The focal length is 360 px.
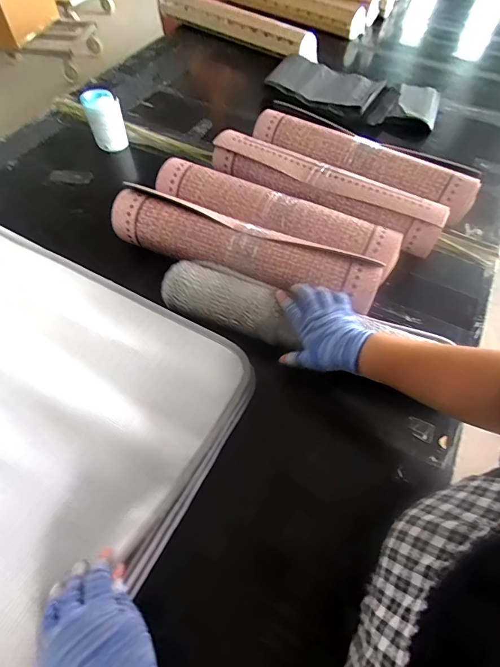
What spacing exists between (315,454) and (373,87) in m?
1.161

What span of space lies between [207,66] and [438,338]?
68.02 inches

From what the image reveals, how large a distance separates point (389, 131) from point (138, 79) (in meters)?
0.832

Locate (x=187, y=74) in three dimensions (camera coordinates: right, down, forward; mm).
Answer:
(-310, -1289, 1780)

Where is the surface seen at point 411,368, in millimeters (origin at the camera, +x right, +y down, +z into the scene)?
(202, 43, 447)

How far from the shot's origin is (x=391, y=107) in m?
1.096

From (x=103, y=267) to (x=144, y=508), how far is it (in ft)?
1.543

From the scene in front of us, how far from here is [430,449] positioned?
0.542 m

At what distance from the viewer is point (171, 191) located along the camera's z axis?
2.438ft

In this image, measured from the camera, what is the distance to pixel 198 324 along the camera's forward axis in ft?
1.980

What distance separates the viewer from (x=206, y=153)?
3.167 feet

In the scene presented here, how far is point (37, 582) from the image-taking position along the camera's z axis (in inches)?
15.98

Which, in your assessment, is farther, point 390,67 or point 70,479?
point 390,67

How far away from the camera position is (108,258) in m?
0.725

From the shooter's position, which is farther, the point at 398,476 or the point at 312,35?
the point at 312,35

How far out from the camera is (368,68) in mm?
1695

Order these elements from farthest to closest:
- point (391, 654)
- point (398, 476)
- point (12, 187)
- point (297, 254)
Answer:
point (12, 187), point (297, 254), point (398, 476), point (391, 654)

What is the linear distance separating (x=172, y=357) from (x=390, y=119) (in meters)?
1.017

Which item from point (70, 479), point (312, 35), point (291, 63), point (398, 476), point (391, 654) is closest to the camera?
point (391, 654)

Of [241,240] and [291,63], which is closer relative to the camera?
[241,240]

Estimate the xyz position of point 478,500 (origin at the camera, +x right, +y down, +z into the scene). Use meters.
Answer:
(0.155, 0.114, 0.243)

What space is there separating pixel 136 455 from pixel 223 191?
519 millimetres

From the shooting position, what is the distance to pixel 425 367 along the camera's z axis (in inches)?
17.28
